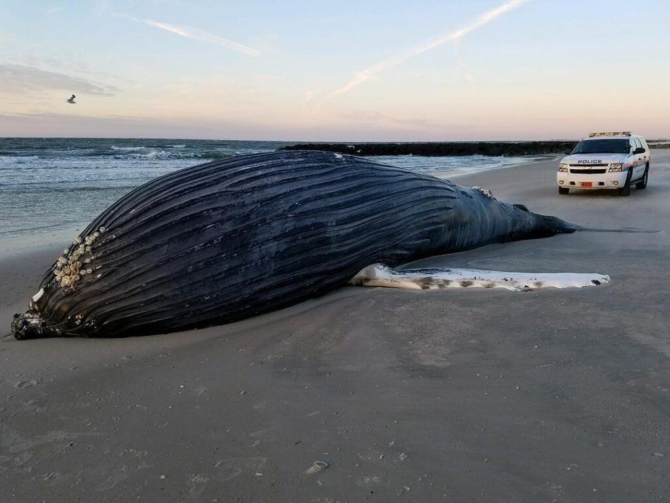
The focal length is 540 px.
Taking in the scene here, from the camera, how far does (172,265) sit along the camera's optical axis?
3796mm

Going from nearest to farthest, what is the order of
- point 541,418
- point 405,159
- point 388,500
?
point 388,500
point 541,418
point 405,159

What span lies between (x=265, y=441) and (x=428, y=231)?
11.3 ft

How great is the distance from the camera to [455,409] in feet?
8.34

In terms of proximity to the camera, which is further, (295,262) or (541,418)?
(295,262)

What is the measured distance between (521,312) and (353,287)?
4.80 feet

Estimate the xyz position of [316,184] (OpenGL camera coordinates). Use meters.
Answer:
(-0.16, 0.57, -4.57)

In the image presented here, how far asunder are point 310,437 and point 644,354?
6.31ft

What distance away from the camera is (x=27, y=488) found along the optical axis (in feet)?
7.10

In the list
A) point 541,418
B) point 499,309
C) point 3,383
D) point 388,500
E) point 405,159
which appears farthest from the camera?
point 405,159

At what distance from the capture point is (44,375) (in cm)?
327

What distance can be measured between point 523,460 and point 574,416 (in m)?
0.44

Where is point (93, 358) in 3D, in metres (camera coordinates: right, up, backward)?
(-1.57, -0.70, -3.51)

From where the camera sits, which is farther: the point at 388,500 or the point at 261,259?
the point at 261,259

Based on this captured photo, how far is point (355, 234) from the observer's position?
15.3ft

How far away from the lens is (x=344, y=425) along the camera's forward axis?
2471mm

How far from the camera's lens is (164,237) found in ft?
12.5

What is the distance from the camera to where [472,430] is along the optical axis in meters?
2.36

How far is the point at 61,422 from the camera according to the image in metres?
2.69

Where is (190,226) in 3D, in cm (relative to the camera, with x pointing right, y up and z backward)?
(-104, 18, -389)

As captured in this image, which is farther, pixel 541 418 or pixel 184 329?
pixel 184 329

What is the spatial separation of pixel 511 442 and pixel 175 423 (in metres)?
1.55

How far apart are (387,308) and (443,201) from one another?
202cm
